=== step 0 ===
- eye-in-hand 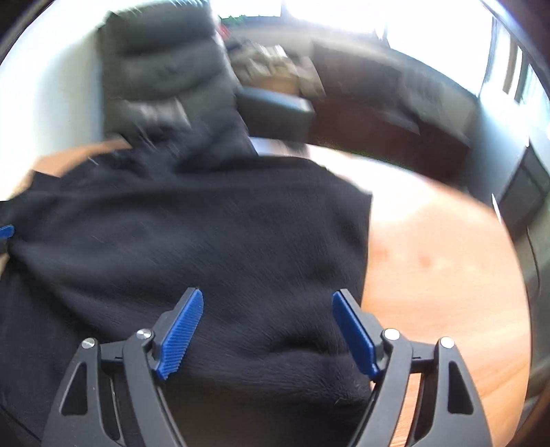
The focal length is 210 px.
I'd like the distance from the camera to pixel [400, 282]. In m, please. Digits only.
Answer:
0.235
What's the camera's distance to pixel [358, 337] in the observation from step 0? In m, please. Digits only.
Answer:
0.074
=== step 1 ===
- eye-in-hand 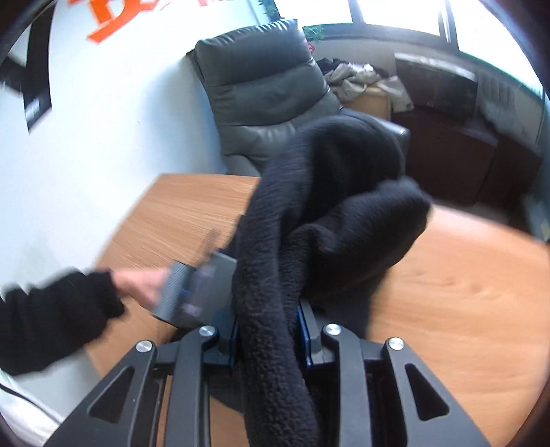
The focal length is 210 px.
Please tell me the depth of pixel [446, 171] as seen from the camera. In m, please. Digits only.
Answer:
0.909
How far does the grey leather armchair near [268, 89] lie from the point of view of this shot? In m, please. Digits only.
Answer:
0.801
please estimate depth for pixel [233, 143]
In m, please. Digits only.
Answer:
0.895
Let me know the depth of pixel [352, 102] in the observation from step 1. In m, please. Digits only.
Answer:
0.952
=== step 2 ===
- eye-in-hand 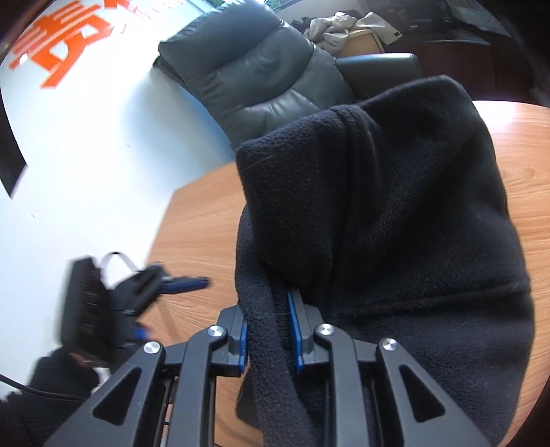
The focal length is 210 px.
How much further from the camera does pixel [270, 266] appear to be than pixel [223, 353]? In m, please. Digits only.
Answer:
0.044
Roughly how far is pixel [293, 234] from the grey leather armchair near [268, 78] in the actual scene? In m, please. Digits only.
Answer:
0.845
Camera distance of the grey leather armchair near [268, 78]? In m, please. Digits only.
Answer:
0.692
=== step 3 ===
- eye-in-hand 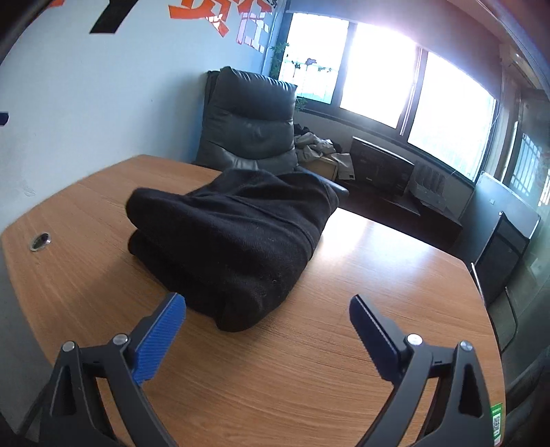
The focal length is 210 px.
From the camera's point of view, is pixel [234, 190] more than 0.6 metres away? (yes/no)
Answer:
No.
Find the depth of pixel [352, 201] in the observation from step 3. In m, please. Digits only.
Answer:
1.418
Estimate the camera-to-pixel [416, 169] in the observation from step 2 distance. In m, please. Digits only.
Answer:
0.130
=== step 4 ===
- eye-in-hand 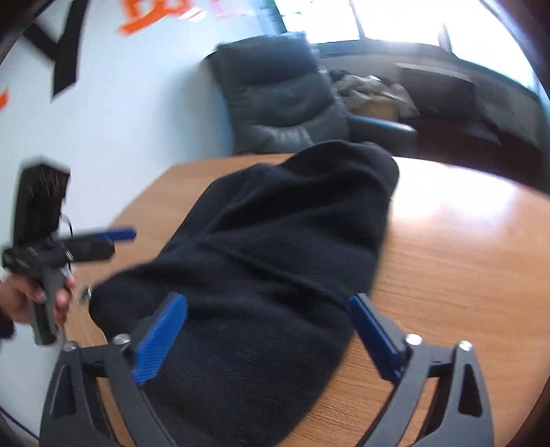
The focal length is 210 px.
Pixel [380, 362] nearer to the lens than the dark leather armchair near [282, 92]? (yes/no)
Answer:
Yes.
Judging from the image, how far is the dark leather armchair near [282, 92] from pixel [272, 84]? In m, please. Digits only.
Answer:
0.059
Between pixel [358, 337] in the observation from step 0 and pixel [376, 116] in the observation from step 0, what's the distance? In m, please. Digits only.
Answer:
1.194
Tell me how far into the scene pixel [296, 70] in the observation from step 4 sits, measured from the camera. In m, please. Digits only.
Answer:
0.766
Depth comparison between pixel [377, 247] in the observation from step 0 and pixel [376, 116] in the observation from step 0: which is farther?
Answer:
pixel [376, 116] in the observation from step 0
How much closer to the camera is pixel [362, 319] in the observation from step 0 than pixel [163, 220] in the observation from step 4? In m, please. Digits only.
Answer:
0.411
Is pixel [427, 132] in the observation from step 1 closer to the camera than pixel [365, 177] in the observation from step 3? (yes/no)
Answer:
Yes.
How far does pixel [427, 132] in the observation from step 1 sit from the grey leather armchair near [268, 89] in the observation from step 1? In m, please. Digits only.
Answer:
0.877
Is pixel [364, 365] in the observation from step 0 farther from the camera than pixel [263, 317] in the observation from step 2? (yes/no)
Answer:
No.
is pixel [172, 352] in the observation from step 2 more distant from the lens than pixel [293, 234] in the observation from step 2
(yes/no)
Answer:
No.
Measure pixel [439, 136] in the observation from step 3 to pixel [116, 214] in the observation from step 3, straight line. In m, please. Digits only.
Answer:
2.296
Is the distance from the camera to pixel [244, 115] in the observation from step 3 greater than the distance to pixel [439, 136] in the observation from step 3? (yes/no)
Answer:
No.
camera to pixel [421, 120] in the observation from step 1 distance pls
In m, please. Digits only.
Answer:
0.863
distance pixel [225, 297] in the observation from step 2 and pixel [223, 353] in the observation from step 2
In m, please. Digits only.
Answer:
0.393
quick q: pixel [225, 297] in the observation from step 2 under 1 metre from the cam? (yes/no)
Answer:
Yes.
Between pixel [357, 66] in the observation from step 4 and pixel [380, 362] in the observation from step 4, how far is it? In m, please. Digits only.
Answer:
1.686
